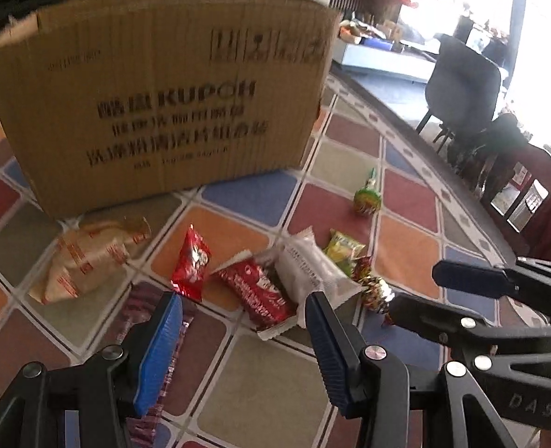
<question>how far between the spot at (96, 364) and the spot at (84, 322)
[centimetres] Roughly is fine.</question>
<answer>Roughly 11 cm.</answer>
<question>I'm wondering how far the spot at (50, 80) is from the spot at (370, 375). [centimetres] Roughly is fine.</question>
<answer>Roughly 19 cm.</answer>
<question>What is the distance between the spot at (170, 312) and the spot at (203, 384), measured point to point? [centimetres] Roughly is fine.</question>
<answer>Roughly 8 cm.</answer>
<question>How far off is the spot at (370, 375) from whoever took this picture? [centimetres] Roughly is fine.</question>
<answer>Roughly 7 cm.</answer>
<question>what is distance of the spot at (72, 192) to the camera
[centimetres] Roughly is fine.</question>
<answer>Roughly 17 cm.</answer>
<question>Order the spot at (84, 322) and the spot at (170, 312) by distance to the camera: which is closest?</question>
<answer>The spot at (170, 312).</answer>
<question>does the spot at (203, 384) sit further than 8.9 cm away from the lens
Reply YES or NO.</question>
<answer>YES.</answer>
